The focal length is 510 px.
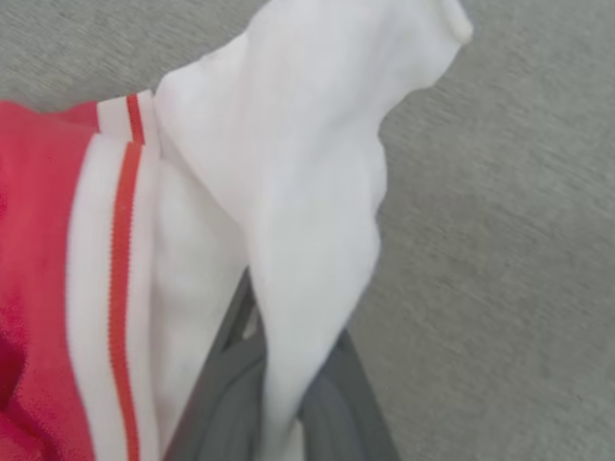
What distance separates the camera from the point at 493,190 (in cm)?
17.5

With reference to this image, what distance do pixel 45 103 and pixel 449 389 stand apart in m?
0.158

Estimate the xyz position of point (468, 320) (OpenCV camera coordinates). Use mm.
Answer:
(50, 27, 166)

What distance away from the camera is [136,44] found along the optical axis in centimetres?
17.1

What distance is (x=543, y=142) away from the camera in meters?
0.181

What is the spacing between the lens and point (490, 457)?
0.161 metres

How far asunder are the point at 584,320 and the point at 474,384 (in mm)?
42

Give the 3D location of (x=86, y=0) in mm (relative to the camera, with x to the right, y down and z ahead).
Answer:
(-80, -83, 172)

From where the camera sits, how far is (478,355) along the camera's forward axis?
0.165m

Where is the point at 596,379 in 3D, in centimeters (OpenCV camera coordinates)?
(8.9, 4.5, 16.8)

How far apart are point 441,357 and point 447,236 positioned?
0.037 metres

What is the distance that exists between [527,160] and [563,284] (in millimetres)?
42

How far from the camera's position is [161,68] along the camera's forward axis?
0.170 meters

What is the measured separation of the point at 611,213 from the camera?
17.8 centimetres

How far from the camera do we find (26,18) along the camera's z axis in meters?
0.169

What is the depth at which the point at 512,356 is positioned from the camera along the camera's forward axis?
0.543 ft

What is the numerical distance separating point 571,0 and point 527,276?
112mm
